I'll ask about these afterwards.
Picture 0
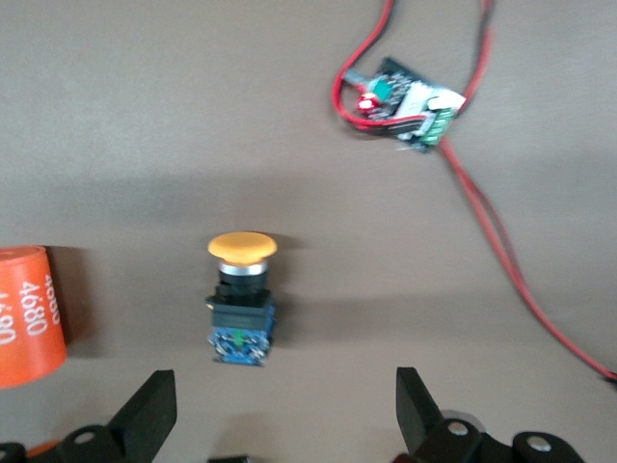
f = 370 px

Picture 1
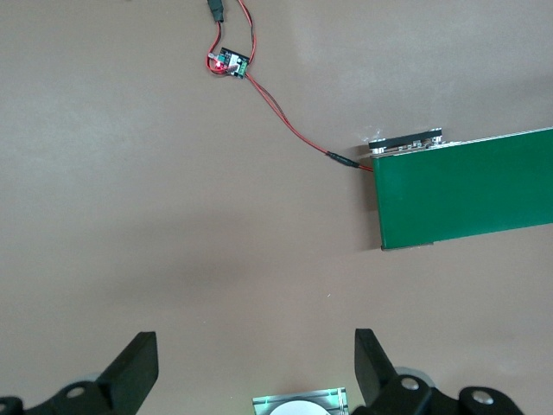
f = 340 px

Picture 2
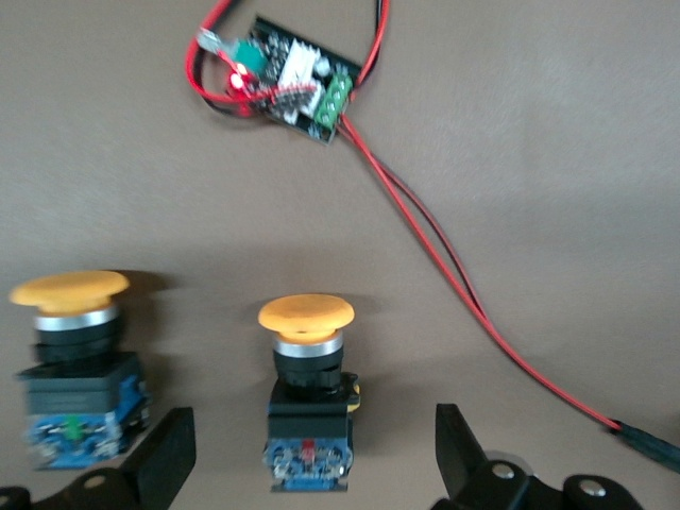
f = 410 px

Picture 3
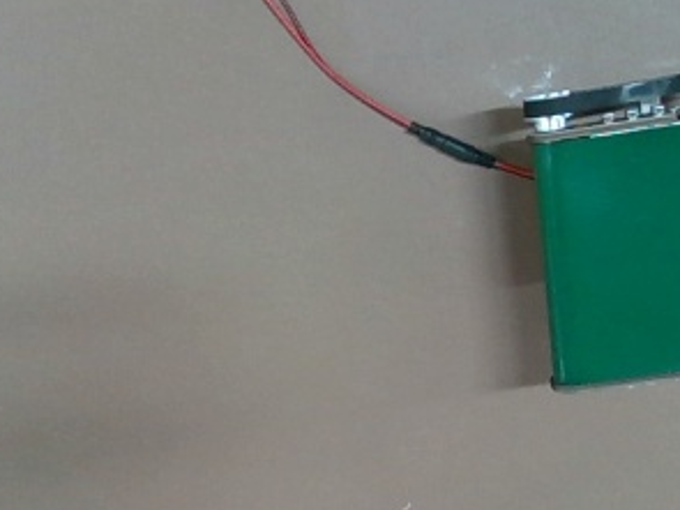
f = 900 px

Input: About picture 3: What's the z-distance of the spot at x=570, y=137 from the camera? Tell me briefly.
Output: 52.6cm from the camera.
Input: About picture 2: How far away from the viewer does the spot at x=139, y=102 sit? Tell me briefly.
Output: Roughly 17.5cm from the viewpoint.
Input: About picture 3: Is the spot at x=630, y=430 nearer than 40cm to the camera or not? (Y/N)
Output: N.
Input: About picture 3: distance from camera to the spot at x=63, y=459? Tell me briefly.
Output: It's 62.0cm away.
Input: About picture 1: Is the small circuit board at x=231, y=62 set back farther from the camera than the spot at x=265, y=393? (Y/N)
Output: N.
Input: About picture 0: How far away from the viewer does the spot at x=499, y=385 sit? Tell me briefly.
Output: Close to 24.8cm.
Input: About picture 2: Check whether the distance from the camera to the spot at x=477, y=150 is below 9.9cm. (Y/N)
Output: N.
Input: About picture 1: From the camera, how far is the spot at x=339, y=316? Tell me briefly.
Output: Around 64.8cm.
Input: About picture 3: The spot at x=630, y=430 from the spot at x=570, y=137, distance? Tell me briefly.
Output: About 23.1cm, straight-line.
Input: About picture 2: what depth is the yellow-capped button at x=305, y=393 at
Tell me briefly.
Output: 16.8cm from the camera.
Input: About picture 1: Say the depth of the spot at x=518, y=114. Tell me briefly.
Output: Roughly 55.6cm.
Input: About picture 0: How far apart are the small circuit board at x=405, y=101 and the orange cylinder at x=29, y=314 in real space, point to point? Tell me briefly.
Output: Best guess: 25.9cm.
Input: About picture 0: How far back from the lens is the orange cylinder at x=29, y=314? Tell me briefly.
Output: Depth: 23.0cm.
